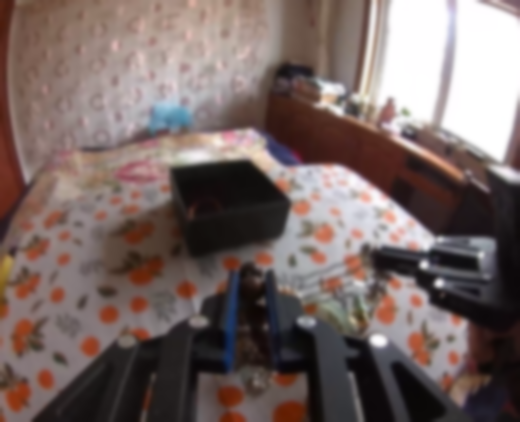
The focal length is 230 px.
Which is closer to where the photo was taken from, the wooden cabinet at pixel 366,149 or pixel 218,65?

the wooden cabinet at pixel 366,149

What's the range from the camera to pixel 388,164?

roughly 4.2 feet

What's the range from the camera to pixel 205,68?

roughly 5.8 feet

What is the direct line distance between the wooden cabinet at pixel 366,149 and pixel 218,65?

roughly 4.7 feet

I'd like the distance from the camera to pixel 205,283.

roughly 0.8 feet

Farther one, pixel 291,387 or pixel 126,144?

pixel 126,144

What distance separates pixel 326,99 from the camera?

roughly 5.5 feet

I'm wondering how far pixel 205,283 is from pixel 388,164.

roughly 4.6 feet

